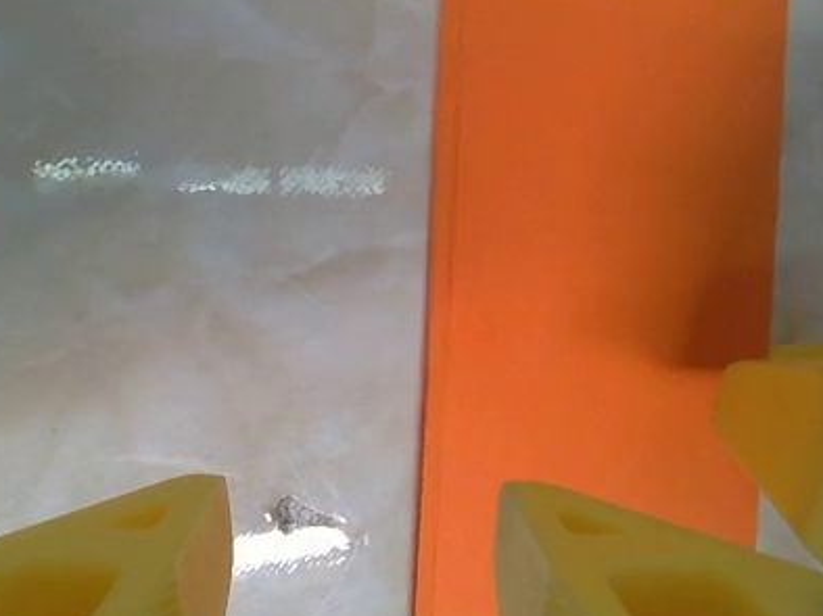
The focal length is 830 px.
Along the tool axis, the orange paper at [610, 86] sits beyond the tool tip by 10.4 centimetres.
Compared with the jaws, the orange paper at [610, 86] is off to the right.
